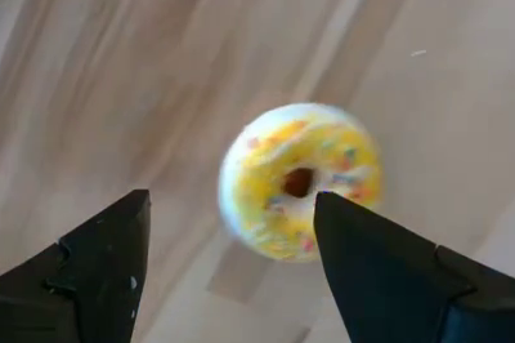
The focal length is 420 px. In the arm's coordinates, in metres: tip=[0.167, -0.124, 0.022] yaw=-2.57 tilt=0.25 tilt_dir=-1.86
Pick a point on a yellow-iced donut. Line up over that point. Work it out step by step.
Yellow-iced donut: at (303, 178)
Going straight down, the gripper lands at: (207, 171)
Error right in the image ~ 0.029 m
Error up in the image ~ 0.002 m
Image right, in the arm's axes = (cos(yaw), sin(yaw)) = (cos(-2.57), sin(-2.57)) = (-0.841, -0.541)
Image up, in the arm's axes = (-sin(yaw), cos(yaw)) = (0.541, -0.841)
Move = error right * image right + error up * image up = 0.029 * (-0.841, -0.541) + 0.002 * (0.541, -0.841) = (-0.023, -0.017) m
Target = tip + move = (0.167, -0.124) + (-0.023, -0.017) = (0.144, -0.141) m
Distance to move = sqrt((-0.023)**2 + (-0.017)**2) = 0.029 m
Lined up already (within 0.02 m)? 0.029 >= 0.02, so no
